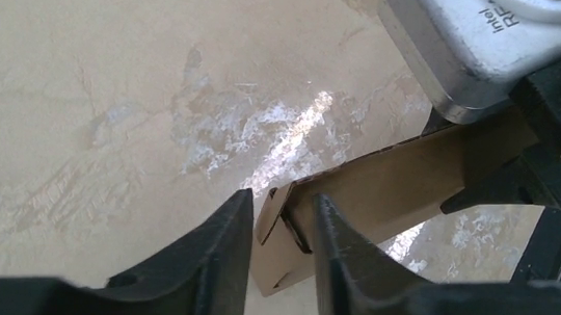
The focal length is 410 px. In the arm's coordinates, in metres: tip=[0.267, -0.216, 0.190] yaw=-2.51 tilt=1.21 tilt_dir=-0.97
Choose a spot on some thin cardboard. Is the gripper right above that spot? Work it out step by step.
Thin cardboard: pixel (392, 189)
Where the gripper would land: (278, 214)
Gap right in the picture ≈ 0.052 m
Gap up in the picture ≈ 0.013 m
Picture right, in the arm's axes = (cos(yaw), sin(yaw)) = (cos(-2.51), sin(-2.51)) = (-0.807, -0.590)
Picture up, in the arm's axes = (-sin(yaw), cos(yaw)) = (0.590, -0.807)
Move = gap right × picture right + gap up × picture up = 0.052 × (-0.807, -0.590) + 0.013 × (0.590, -0.807) = (-0.034, -0.041) m
New position = tip + move = (0.267, -0.216) + (-0.034, -0.041) = (0.233, -0.257) m
Distance to move = √((-0.034)² + (-0.041)²) = 0.053 m
Lined up (within 0.02 m)? 0.053 ≥ 0.02, so no
